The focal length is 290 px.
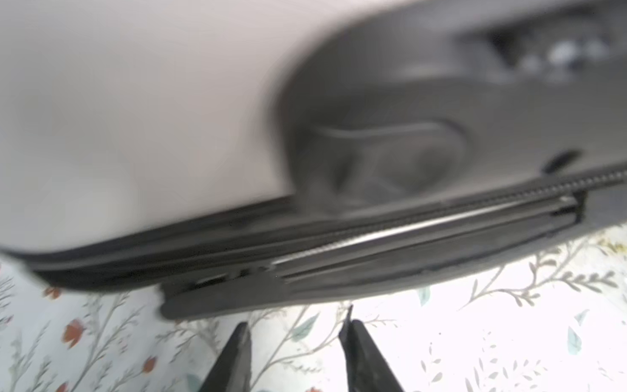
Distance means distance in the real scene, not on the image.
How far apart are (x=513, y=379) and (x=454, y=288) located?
45 mm

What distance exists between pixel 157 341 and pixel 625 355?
10.11 inches

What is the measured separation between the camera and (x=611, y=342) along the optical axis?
15.9cm

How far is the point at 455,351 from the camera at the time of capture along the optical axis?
6.51 inches

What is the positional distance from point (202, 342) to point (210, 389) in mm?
132

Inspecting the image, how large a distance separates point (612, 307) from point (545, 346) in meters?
0.041

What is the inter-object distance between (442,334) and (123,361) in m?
0.197

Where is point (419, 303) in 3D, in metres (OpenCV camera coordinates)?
(0.061, 0.057, 0.175)

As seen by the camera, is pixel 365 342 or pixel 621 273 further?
pixel 621 273

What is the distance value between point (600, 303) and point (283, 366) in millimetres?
174

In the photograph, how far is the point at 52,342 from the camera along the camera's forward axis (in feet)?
0.640

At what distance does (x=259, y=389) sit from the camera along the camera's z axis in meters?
0.170

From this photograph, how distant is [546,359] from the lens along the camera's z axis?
0.159 metres

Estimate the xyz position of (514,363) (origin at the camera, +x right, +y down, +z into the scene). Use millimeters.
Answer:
(103, 80, 160)

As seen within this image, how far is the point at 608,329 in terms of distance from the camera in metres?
0.160

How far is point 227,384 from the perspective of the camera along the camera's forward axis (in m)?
0.069

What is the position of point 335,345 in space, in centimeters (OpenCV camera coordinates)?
(1.2, 8.0, 17.3)

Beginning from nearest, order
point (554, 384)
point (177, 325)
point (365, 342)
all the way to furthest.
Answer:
point (365, 342) → point (554, 384) → point (177, 325)

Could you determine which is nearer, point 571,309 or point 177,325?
point 571,309

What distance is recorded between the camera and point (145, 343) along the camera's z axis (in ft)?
0.612

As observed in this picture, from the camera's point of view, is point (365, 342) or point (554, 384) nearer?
point (365, 342)

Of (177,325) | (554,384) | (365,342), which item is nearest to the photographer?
(365,342)

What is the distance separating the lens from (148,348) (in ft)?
0.609
